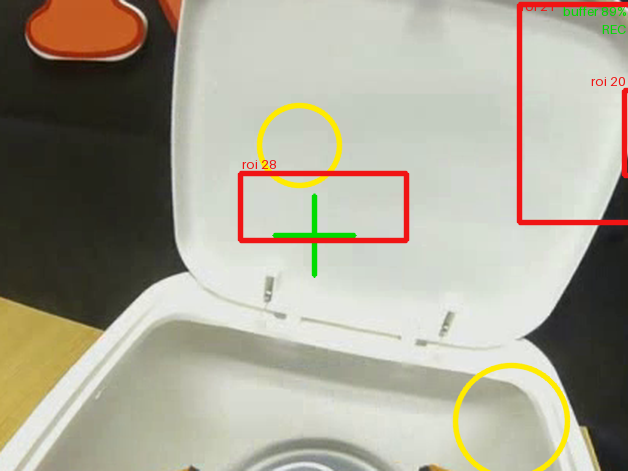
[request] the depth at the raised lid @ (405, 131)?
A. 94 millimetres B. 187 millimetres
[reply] B.
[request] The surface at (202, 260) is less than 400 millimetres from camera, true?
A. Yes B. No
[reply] A.
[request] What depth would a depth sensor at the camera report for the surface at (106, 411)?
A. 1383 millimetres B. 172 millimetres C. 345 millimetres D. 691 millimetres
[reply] B.
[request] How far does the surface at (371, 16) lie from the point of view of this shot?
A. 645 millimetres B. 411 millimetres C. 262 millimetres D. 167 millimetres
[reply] D.
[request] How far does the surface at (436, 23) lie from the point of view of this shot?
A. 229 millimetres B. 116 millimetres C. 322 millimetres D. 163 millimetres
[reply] D.
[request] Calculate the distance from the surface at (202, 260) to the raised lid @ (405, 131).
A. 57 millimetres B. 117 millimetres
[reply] B.
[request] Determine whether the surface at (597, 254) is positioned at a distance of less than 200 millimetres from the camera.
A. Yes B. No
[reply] B.
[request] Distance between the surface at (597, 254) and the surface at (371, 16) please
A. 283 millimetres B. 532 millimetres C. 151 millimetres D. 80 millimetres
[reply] A.
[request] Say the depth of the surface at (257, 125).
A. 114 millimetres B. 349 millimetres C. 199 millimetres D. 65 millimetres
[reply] C.
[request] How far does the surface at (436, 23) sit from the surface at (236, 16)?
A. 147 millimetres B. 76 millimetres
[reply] B.
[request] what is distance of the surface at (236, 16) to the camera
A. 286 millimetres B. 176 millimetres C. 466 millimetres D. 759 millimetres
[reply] B.
